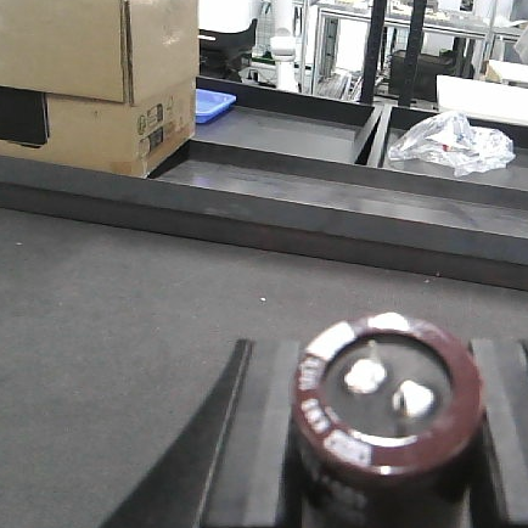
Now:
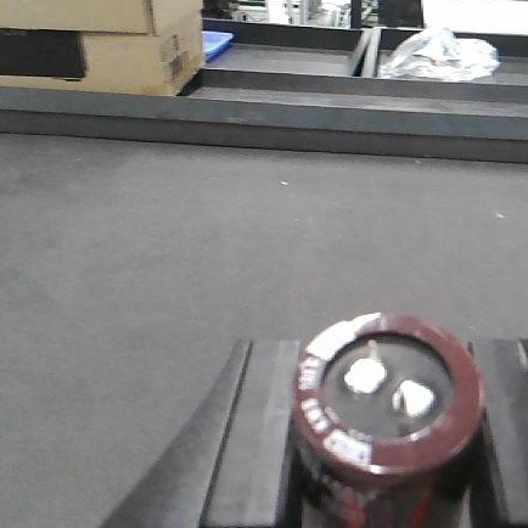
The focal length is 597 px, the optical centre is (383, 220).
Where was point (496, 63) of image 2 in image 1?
[512, 156]
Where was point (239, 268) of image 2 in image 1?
hidden
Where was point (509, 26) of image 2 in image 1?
[525, 116]
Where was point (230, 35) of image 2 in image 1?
[233, 98]
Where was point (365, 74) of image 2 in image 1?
[372, 155]
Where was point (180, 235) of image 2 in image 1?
[117, 369]
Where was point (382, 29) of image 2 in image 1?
[393, 107]
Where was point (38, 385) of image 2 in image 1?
out of view
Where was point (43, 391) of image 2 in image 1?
out of view
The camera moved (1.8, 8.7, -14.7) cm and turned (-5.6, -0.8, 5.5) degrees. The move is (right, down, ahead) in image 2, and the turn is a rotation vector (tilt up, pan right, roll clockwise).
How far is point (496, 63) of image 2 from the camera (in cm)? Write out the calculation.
Same point in image 1: (512, 156)
Lens distortion: small
Corrected for the turn = (512, 156) rotated by (5.6, 0.8, -5.5) degrees = (513, 83)
Disparity in y = 83 − 63 = 20 px
Pixels from centre = 83 − 220 = -137 px
Depth = (focal length × move down − pixels from centre × move ahead) ÷ disparity = (597 × 8.7 − (-137) × (-14.7)) ÷ 20 = (5193.9 − 2013.9) ÷ 20 = 3180 ÷ 20 = 159.0 cm
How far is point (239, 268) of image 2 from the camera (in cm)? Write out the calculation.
Same point in image 1: hidden, so can't triangulate
Depth ≈ 66.7 cm
